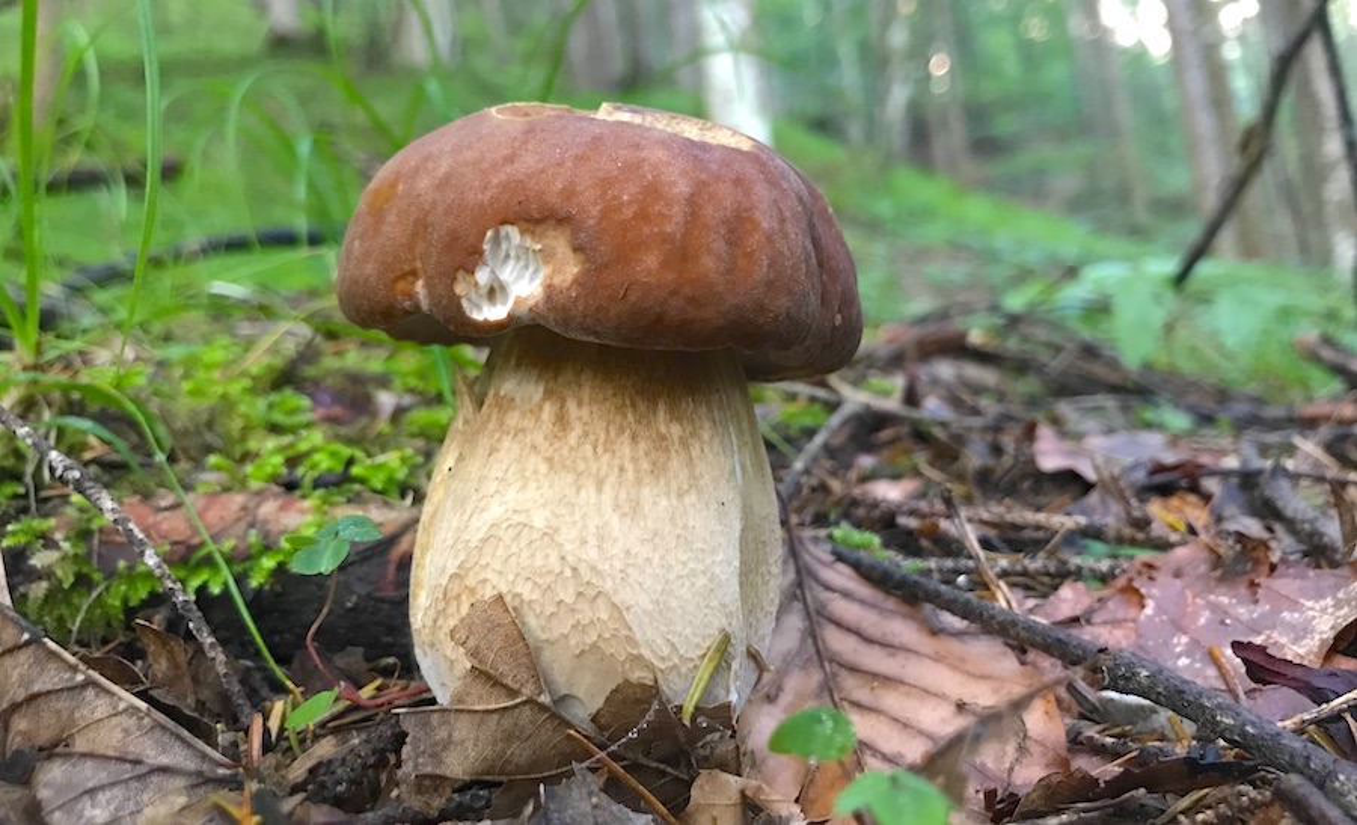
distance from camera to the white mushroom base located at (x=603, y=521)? Roughly 0.23 meters.
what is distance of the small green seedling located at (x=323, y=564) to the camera The camera is 0.24 meters from the small green seedling located at (x=323, y=564).
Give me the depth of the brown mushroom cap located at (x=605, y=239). 0.21 meters.
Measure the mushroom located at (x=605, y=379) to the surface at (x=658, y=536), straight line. approx 0.04 meters
